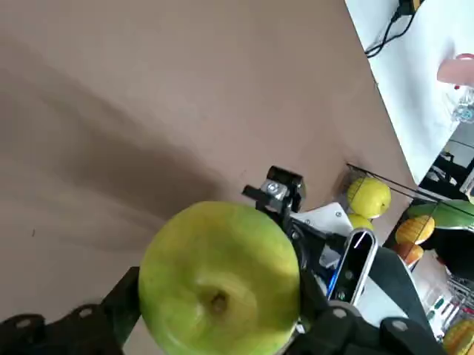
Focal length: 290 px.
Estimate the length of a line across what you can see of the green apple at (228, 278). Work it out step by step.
Real size ~ 7.1 cm
Opposite edges: (139, 278), (298, 278)
Size in the image = 298 - 139 = 159 px
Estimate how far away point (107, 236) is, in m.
0.451
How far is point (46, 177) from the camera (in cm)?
37.1
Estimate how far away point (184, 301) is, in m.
0.116
